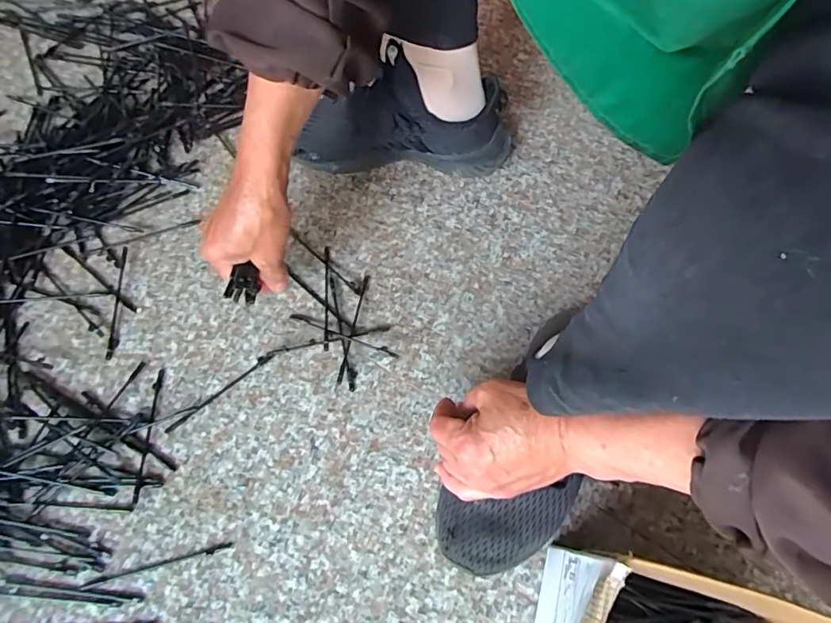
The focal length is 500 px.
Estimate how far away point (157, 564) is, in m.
0.402
